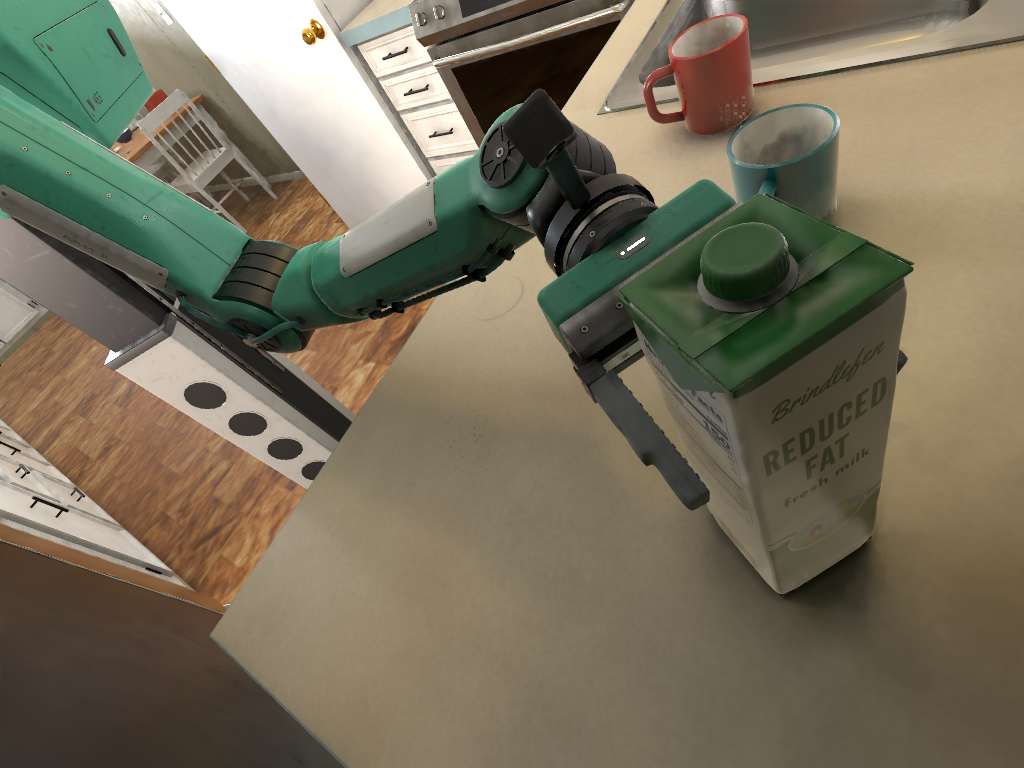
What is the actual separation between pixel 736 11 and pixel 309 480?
119.9 cm

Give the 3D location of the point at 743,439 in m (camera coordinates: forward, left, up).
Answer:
(0.182, -0.080, -0.019)

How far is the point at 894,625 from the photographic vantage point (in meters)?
0.287

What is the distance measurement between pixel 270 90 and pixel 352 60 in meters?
0.596

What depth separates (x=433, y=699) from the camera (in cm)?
37.2

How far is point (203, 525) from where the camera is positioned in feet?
6.903

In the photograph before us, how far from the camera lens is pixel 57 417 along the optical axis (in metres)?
3.420

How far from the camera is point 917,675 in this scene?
27.1 centimetres

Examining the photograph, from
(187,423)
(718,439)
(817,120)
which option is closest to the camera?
(718,439)

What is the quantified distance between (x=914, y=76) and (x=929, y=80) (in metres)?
0.017

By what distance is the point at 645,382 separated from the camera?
0.450m

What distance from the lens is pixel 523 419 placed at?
48.5cm

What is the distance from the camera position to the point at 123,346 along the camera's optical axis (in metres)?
0.843

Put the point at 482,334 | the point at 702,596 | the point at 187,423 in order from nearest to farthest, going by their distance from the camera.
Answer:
the point at 702,596 < the point at 482,334 < the point at 187,423

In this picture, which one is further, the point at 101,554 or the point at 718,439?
the point at 101,554

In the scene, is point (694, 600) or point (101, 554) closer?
point (694, 600)

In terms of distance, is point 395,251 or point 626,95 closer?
point 395,251

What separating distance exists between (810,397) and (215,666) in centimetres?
57.9

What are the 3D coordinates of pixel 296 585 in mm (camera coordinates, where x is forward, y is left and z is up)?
(488, 199, -186)

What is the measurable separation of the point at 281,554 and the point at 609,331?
1.392ft

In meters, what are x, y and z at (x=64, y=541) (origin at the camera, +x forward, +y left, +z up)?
(1.593, 1.347, -0.474)

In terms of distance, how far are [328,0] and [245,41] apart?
51.9cm

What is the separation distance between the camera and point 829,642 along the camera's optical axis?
0.294m
